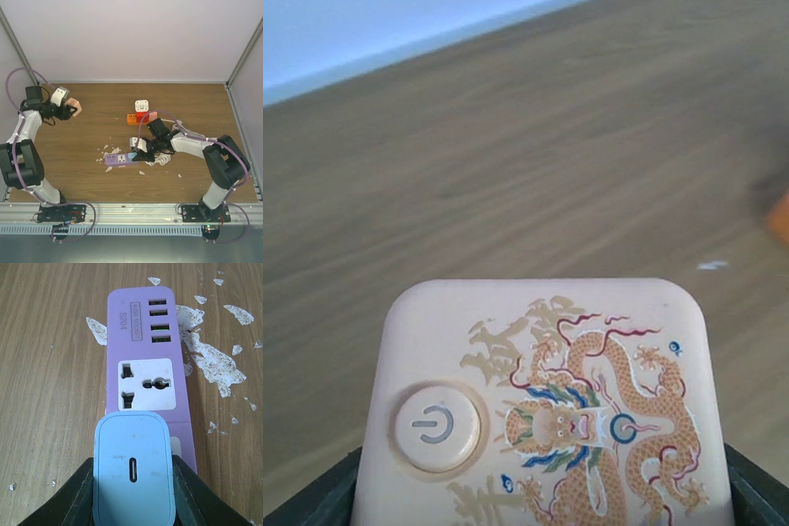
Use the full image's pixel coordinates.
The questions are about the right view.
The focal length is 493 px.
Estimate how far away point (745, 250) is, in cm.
33.0
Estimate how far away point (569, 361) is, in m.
0.077
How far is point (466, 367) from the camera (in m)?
0.078
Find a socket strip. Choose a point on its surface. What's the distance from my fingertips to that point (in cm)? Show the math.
Where the fingertips would meet: at (544, 475), depth: about 9.5 cm
Socket strip: at (548, 445), depth: about 7.1 cm
Ahead = object depth - fingertip depth = 7.1 - 9.5 = -2.4 cm
Right of the fingertips: about 0.1 cm
Down from the fingertips: about -1.3 cm
Straight-line distance = sqrt(ahead^2 + right^2 + down^2) = sqrt((-2.4)^2 + 0.1^2 + (-1.3)^2) = 2.7 cm
